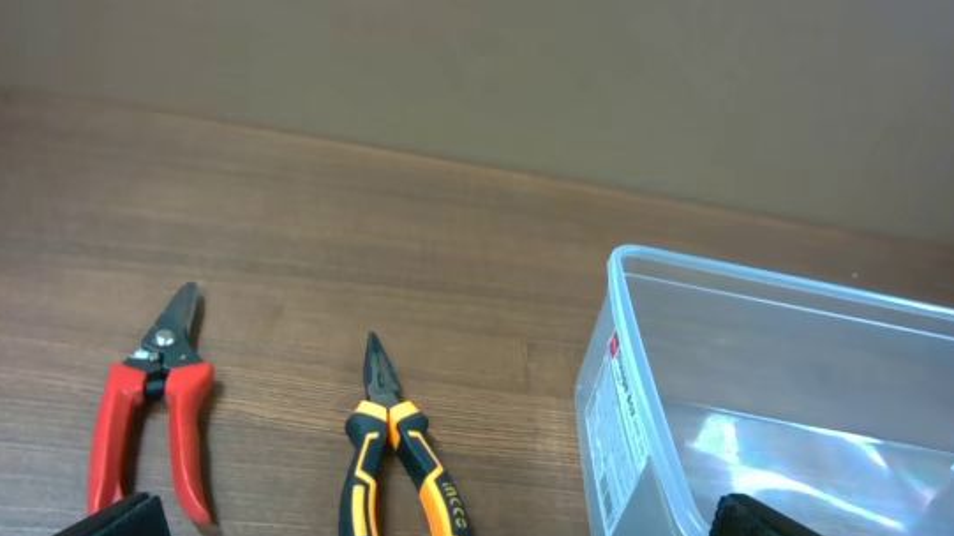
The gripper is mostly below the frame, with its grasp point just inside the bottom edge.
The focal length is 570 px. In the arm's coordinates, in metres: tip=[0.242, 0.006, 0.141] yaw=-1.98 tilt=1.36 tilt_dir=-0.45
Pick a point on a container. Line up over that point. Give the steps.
Container: pixel (804, 394)
Where the gripper would land: below the image
Offset right in the image ≈ 0.248 m
Offset up in the image ≈ 0.192 m
Image right, in the arm's axes = (cos(yaw), sin(yaw)) = (cos(-1.98), sin(-1.98)) = (-0.398, -0.917)
Image up, in the arm's axes = (-sin(yaw), cos(yaw)) = (0.917, -0.398)
Move = offset right · image right + offset up · image up = 0.248 · (-0.398, -0.917) + 0.192 · (0.917, -0.398) = (0.077, -0.304) m
Target = tip + move = (0.242, 0.006) + (0.077, -0.304) = (0.319, -0.298) m
Distance to move = √(0.077² + (-0.304)²) = 0.314 m
Lined up before the move (within 0.02 m)? 0.314 ≥ 0.02, so no
